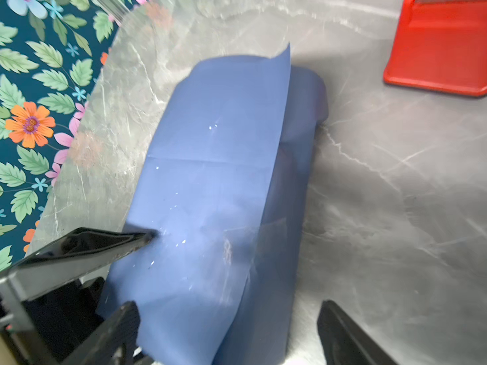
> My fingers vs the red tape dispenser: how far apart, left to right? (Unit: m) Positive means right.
+0.127
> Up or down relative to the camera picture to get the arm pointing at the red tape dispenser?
up
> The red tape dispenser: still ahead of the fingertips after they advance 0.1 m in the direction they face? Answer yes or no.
No
